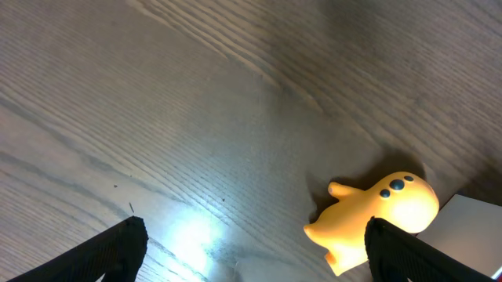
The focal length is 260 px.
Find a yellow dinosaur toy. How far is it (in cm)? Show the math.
Location: (400, 200)
Edges: (313, 241), (424, 181)
Span in the image = √((424 - 313)² + (241 - 181)²) = 126 px
True span ≈ 13.0 cm
Depth = focal length × true span / span in the image = 260 × 13.0 / 126 = 26.8 cm
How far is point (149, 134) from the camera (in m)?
0.320
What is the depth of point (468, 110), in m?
0.315
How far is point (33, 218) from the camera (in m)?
0.323
